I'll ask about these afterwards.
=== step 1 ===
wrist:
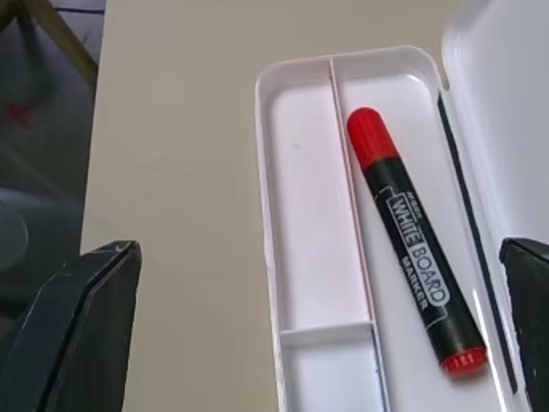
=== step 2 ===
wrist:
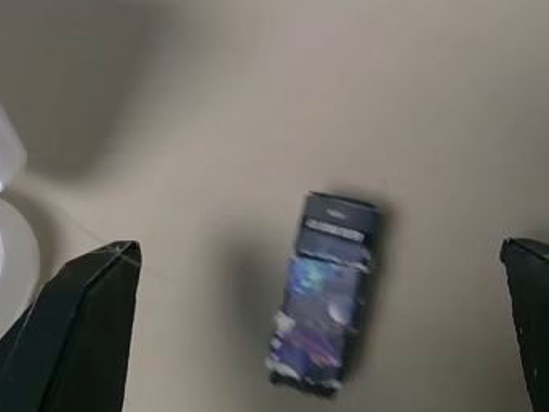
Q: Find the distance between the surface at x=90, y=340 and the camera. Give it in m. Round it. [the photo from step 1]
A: 0.09m
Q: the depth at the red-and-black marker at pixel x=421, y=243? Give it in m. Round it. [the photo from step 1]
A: 0.25m
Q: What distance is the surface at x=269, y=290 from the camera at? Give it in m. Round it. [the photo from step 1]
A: 0.25m
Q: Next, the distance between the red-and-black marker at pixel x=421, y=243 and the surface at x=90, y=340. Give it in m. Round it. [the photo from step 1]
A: 0.18m
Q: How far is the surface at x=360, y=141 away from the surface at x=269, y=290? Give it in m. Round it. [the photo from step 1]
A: 0.08m
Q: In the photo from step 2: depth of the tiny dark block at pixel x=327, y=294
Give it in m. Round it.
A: 0.13m
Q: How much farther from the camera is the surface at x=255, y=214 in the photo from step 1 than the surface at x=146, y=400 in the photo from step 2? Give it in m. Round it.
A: 0.13m
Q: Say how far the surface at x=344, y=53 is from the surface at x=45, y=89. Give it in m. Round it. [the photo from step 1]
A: 1.22m
